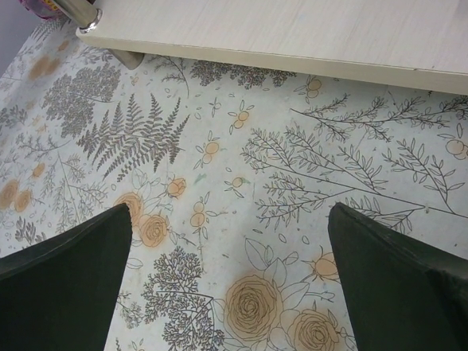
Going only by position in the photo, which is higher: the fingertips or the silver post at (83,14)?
In the photo, the silver post at (83,14) appears higher than the fingertips.

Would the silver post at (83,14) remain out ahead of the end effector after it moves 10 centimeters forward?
yep

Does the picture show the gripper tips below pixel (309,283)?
Nope.

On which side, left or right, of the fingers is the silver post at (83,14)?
Left, no doubt.

